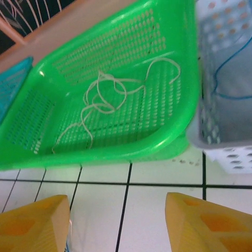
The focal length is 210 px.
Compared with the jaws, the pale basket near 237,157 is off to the right.
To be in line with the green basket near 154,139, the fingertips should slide 1.3 inches to the right.
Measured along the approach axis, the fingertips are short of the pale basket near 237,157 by 3.0 inches.
